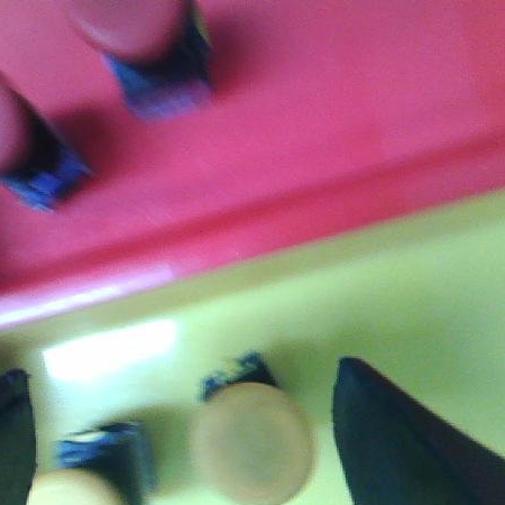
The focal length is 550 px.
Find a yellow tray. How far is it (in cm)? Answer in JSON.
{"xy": [430, 296], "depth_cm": 23.4}
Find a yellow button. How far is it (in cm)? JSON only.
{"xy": [253, 438], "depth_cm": 16.8}
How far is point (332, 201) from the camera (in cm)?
21.1
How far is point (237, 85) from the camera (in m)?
0.245
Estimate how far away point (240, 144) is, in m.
0.246
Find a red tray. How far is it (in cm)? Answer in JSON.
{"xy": [357, 115], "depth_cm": 23.9}
